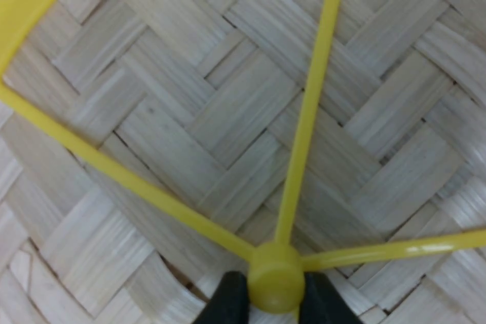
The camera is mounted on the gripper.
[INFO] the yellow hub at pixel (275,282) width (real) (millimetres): 13
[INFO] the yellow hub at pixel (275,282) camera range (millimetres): 110
